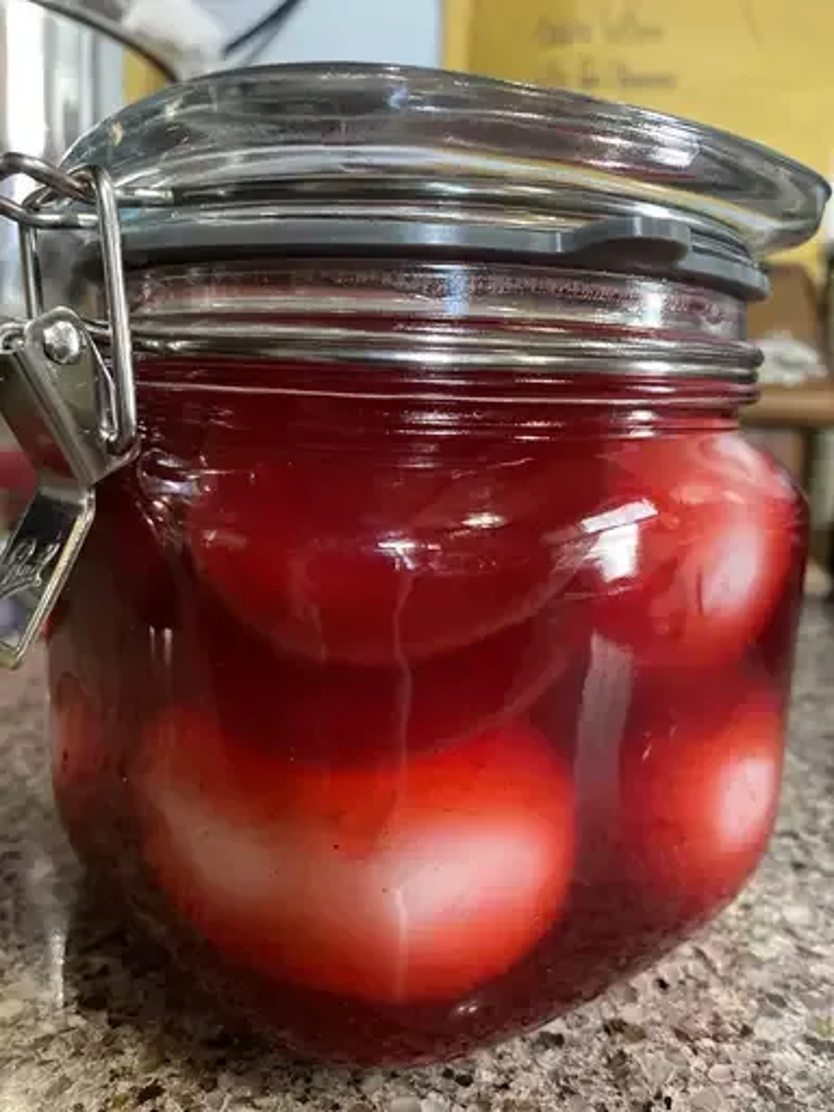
Operator: Actual length of the red-stained egg @ [361, 858], please. Report lengths in m.
Robot: 0.058 meters
Operator: What's the z-distance of the red-stained egg @ [361, 858] from the camera? Report lengths in m.
Robot: 0.248 meters
